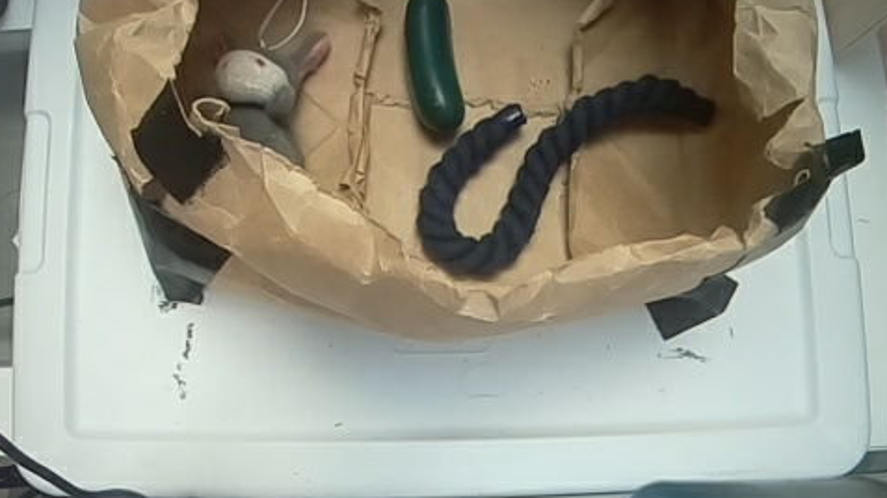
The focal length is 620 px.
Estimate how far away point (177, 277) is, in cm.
27.4
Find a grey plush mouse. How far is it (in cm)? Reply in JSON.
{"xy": [261, 82], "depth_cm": 25.6}
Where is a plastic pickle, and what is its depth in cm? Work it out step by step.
Pixel: (434, 54)
Edges: (407, 66), (452, 58)
Apparent size = √((452 - 407)² + (66 - 58)²) = 46 px
Physical size ≈ 2.1 cm
Distance from the camera = focal length × physical size / apparent size = 620 × 2.1 / 46 = 28.3 cm
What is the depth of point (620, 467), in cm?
27.7
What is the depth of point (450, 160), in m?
0.285
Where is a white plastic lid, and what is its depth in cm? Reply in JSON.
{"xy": [415, 391], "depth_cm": 28.4}
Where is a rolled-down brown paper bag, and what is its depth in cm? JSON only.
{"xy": [357, 272], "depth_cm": 16.8}
